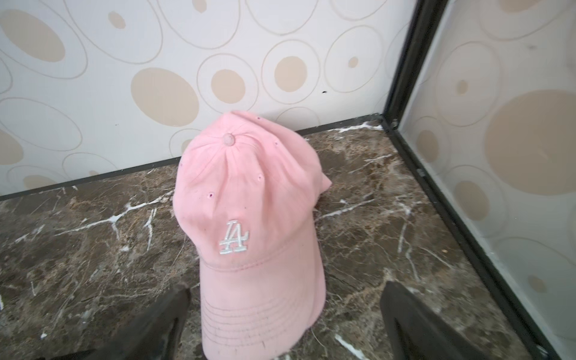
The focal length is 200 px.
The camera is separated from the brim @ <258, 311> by 7.3 inches.
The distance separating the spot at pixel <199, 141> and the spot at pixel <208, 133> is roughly 0.6 inches.
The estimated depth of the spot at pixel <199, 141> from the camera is 10.0 inches.
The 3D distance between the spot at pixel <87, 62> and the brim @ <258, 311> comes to 15.8 inches.
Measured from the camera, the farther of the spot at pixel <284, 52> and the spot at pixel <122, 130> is the spot at pixel <122, 130>.
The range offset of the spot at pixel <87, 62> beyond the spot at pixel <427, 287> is 2.5 inches.
